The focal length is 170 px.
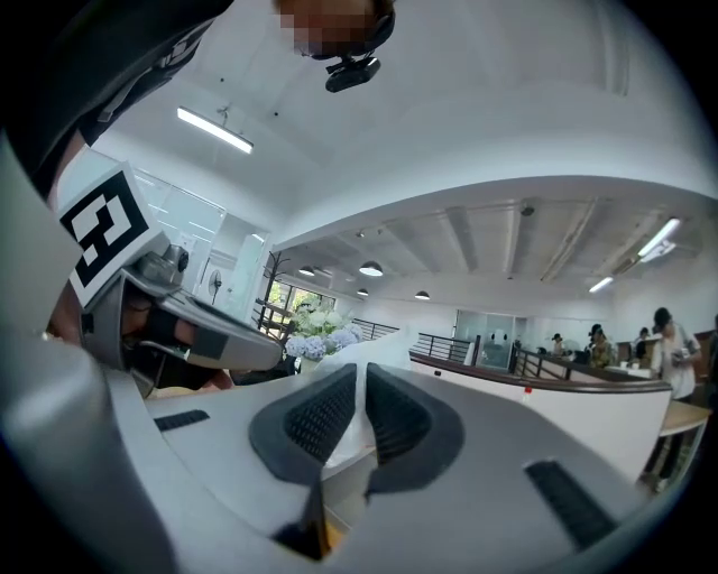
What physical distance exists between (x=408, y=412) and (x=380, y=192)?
173.8cm

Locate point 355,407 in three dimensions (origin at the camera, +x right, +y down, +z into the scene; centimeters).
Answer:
(-0.3, 8.2, 9.6)

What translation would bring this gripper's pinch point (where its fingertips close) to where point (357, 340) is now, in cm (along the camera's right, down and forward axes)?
(0.2, 6.4, 22.4)

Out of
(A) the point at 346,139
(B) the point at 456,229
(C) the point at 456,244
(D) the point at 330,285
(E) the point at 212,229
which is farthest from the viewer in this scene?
(D) the point at 330,285

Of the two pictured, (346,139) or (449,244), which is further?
(449,244)

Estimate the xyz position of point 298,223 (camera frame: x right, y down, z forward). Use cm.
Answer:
(-101.6, -99.0, 265.1)

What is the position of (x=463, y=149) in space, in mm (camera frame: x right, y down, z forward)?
(851, -1088, 1033)

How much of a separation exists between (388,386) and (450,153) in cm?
171.7

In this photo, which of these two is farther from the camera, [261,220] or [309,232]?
[261,220]

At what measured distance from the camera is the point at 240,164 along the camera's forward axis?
2.325m

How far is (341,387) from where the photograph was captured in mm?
86

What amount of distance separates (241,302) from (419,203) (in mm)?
3368

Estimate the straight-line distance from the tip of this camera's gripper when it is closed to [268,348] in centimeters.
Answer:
6.9

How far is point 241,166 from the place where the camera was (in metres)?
2.370

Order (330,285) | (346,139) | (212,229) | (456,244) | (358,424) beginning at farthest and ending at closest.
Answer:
1. (330,285)
2. (456,244)
3. (212,229)
4. (346,139)
5. (358,424)

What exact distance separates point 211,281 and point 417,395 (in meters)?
5.475

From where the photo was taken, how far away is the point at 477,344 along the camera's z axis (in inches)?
172.78

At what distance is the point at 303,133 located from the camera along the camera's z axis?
6.831ft

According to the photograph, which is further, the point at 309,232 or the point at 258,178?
the point at 258,178

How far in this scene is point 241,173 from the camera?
244.6 cm

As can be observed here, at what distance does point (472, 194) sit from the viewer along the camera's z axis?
39.39 inches

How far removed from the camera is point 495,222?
2.689 meters

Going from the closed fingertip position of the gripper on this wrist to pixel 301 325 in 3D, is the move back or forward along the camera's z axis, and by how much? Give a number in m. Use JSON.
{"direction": "forward", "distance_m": 0.237}

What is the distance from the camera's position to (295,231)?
2612 mm

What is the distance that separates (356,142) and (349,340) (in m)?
2.985

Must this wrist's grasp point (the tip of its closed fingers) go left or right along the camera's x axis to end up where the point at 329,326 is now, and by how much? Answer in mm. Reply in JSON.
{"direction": "left", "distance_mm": 56}

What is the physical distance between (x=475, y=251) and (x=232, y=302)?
19.048 ft
